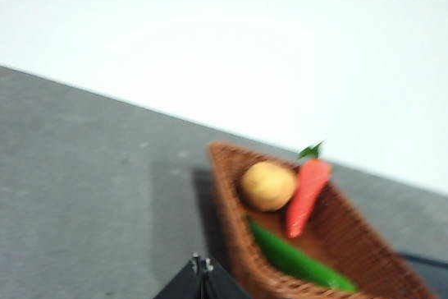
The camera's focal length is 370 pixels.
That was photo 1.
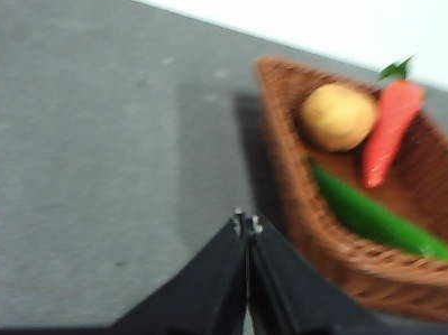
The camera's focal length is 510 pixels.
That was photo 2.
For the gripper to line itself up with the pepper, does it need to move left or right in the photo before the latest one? right
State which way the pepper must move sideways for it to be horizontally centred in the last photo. left
